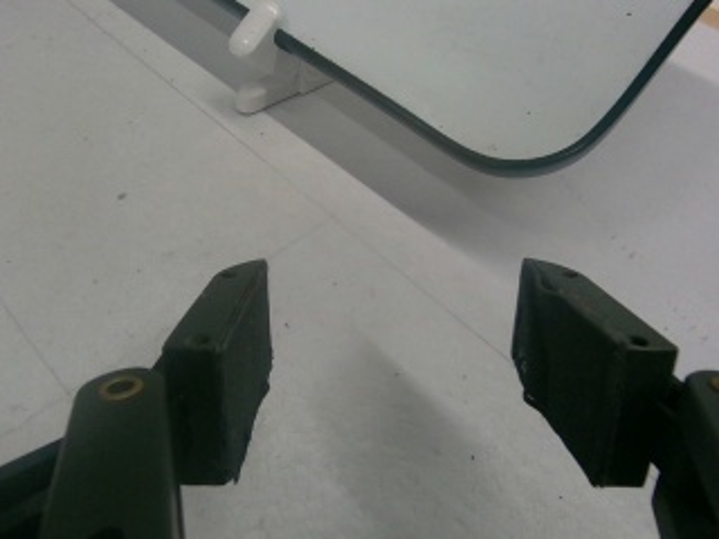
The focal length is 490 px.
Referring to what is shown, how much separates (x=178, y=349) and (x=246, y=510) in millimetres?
62

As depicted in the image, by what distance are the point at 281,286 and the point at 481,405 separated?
0.067 meters

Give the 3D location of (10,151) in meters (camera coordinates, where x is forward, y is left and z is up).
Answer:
(0.163, 0.119, 0.040)

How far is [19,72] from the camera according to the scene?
0.611ft

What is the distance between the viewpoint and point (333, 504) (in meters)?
0.114

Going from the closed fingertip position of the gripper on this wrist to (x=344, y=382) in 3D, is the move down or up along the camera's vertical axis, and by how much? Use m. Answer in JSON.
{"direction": "down", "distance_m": 0.024}

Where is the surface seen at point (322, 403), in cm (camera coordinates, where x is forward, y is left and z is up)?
(12.8, 1.0, -3.5)

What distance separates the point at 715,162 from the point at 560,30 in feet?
0.419

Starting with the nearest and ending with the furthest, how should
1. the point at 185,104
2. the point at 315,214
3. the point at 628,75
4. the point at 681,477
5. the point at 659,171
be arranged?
the point at 681,477
the point at 628,75
the point at 315,214
the point at 185,104
the point at 659,171

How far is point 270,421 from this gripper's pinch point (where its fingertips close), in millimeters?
45

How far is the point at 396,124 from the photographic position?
20.1 cm

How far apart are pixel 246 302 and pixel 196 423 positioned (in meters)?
0.021

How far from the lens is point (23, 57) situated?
0.632 feet

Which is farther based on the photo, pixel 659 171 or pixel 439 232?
pixel 659 171

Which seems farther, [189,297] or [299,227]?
[299,227]

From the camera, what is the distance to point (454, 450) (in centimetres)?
12.6

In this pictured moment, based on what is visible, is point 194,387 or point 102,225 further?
point 102,225

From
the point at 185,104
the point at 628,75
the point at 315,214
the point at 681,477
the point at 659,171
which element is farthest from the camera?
the point at 659,171

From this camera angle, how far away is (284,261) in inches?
6.03

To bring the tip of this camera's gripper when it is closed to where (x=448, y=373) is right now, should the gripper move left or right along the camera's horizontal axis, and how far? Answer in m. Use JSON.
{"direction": "right", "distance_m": 0.018}

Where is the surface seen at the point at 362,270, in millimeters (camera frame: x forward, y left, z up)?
(156, -1, 0)

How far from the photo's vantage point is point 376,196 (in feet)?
0.576

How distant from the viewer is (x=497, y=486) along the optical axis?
0.123 m

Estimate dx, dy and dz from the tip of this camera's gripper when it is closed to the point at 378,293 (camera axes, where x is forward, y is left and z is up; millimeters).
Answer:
(39, 1, -1)

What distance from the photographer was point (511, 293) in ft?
0.522

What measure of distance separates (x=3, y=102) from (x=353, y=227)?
0.138 m

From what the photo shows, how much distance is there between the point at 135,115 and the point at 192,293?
0.277 ft
